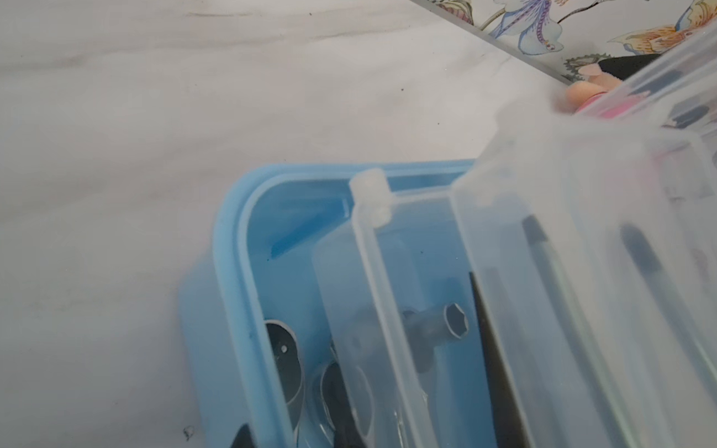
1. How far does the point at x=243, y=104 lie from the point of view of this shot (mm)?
189 millimeters.
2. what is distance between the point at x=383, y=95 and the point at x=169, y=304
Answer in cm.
19.9 centimeters.
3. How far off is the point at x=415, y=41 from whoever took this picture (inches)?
12.8 inches.
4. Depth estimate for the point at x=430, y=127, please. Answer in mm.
297 millimeters.
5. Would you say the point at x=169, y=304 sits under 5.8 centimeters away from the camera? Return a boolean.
False
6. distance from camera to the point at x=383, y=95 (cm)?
27.1 centimeters.
